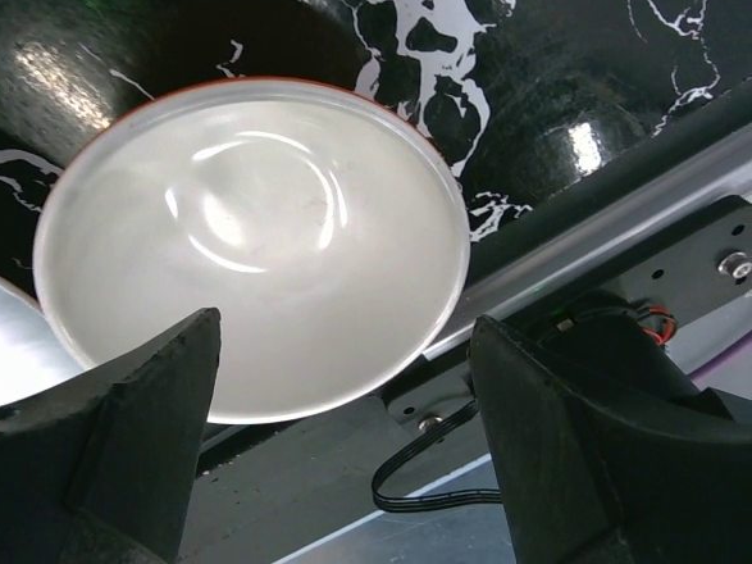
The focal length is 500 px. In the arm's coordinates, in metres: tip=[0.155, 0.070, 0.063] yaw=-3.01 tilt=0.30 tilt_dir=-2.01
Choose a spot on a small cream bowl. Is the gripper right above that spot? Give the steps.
Small cream bowl: at (253, 244)
Going straight down, the gripper lands at: (323, 249)
Gap right in the picture ≈ -0.025 m
Gap up in the picture ≈ 0.003 m
Picture right, in the arm's axes = (cos(yaw), sin(yaw)) = (cos(-3.01), sin(-3.01)) = (-0.991, -0.131)
Picture up, in the arm's axes = (-sin(yaw), cos(yaw)) = (0.131, -0.991)
Move = gap right · picture right + gap up · picture up = -0.025 · (-0.991, -0.131) + 0.003 · (0.131, -0.991) = (0.025, 0.000) m
Target = tip + move = (0.155, 0.070) + (0.025, 0.000) = (0.180, 0.070) m
Distance to move = √(0.025² + 0.000²) = 0.025 m
Lined up (within 0.02 m)? 0.025 ≥ 0.02, so no
